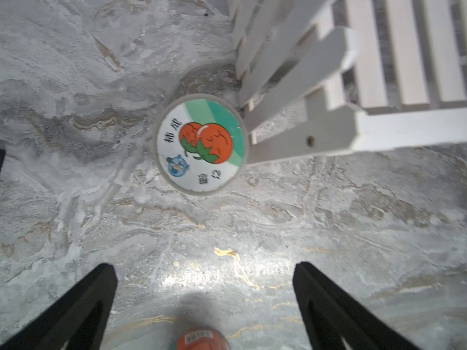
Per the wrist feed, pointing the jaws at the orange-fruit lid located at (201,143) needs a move up.
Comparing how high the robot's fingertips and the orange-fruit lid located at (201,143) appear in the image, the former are lower.
